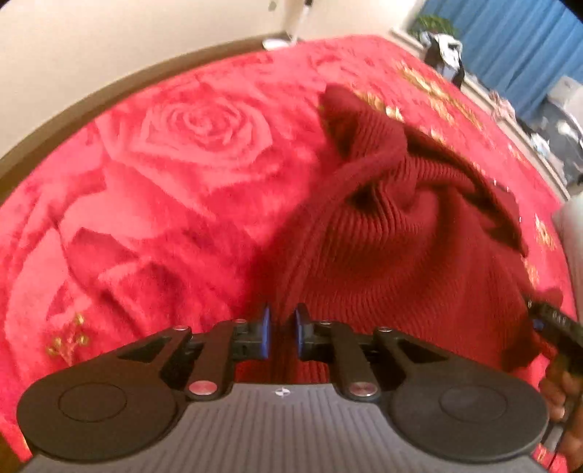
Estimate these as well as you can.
camera-to-spot at pixel x=156, y=137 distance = 25.1 cm.
the spot at pixel x=62, y=305 distance to camera = 14.9 cm.
the spot at pixel x=374, y=86 camera depth = 52.3 cm.
depth gap the spot at pixel x=157, y=31 vs the spot at pixel x=93, y=287 = 70.7 cm.
the spot at pixel x=241, y=167 depth estimate = 26.1 cm.
estimated depth of the spot at pixel x=306, y=128 = 33.1 cm.
